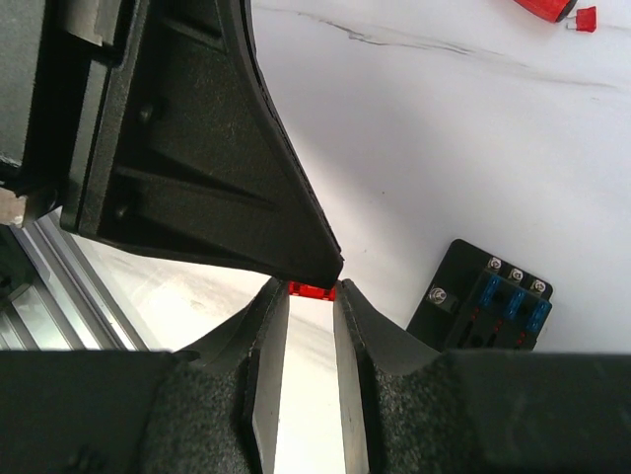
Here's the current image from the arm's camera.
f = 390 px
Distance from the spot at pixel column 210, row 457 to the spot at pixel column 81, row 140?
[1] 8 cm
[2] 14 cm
[1] 8 cm
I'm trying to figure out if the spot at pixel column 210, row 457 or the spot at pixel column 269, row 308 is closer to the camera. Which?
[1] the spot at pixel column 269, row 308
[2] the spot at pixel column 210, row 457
[2] the spot at pixel column 210, row 457
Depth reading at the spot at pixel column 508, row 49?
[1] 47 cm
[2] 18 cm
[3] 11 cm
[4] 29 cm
[4] 29 cm
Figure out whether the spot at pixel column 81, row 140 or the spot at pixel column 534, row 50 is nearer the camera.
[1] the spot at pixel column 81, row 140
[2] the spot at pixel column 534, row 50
[1] the spot at pixel column 81, row 140
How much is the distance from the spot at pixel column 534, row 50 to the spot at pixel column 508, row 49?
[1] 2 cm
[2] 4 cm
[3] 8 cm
[1] 2 cm
